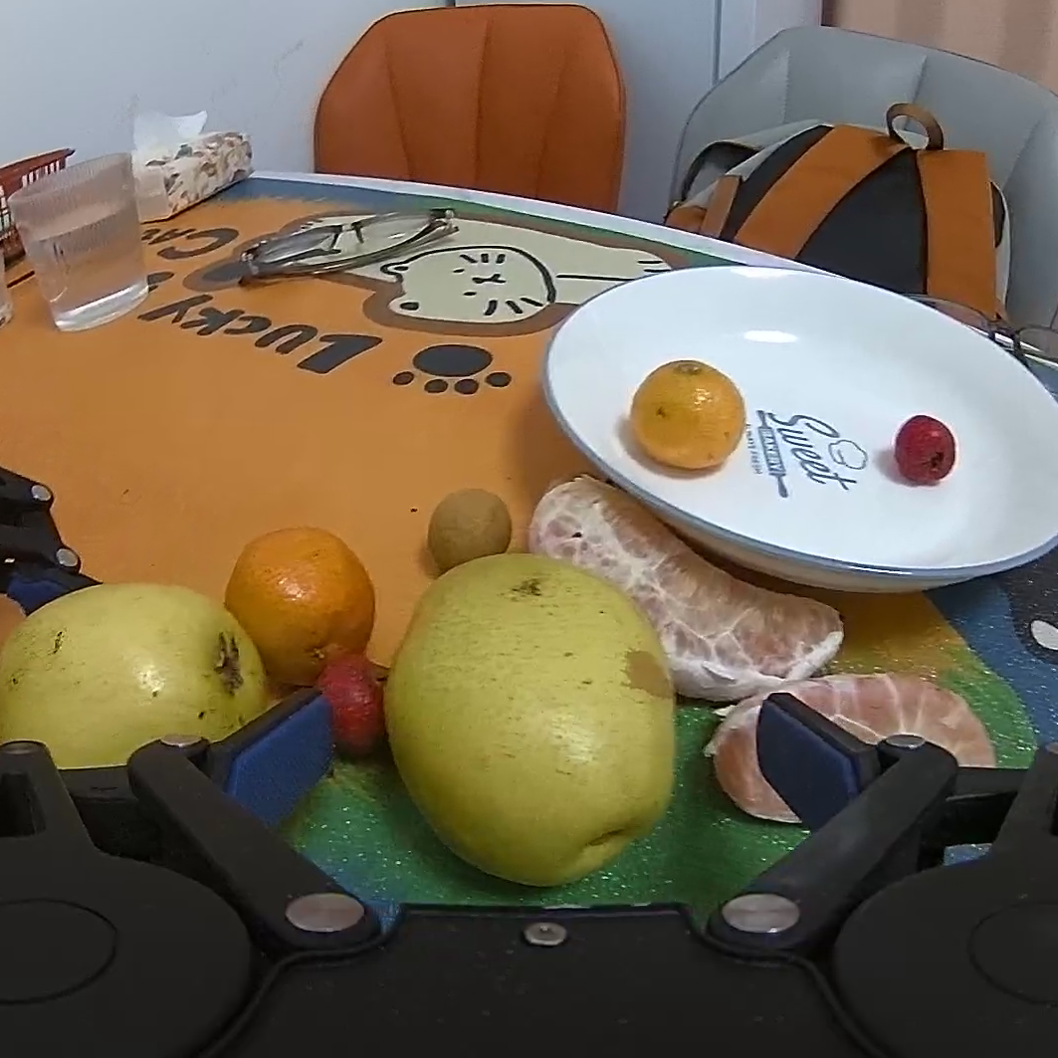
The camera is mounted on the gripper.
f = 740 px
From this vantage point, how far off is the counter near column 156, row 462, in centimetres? Roughly 29 centimetres
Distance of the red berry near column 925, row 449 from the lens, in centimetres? Roughly 25 centimetres
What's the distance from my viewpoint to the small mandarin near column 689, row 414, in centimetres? Roughly 24 centimetres
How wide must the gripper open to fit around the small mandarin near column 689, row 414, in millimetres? Roughly 40 millimetres
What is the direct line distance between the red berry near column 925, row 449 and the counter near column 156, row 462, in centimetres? Roughly 31 centimetres
